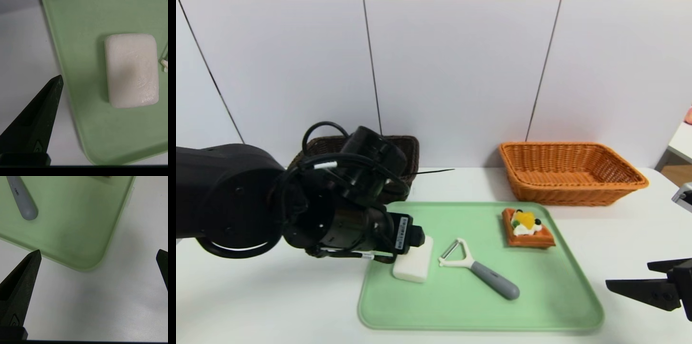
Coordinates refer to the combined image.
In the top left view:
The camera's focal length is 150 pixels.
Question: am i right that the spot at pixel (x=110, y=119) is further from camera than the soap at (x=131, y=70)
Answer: yes

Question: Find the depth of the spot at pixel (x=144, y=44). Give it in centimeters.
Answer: 16.8 centimeters

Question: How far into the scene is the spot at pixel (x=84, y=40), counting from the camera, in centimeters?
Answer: 19.7 centimeters

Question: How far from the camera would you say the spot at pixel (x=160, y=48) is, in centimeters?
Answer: 19.1 centimeters

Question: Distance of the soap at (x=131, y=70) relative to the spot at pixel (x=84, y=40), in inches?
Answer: 2.9 inches

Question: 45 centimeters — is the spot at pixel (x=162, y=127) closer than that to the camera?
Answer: yes

